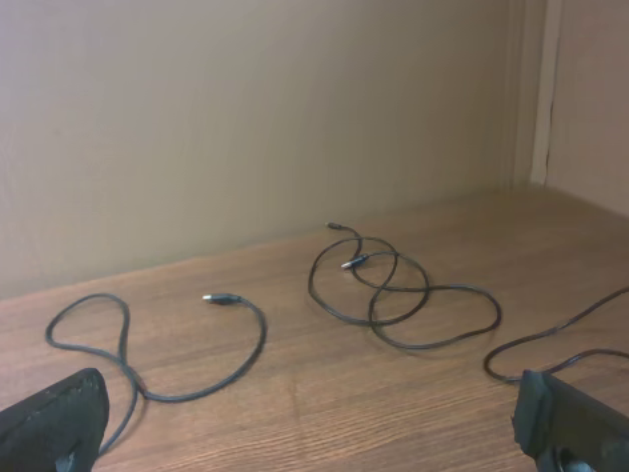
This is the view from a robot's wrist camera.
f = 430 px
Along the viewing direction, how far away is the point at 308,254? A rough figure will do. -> 23 inches.
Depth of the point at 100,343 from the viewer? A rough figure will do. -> 18 inches.
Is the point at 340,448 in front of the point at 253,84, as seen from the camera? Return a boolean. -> True
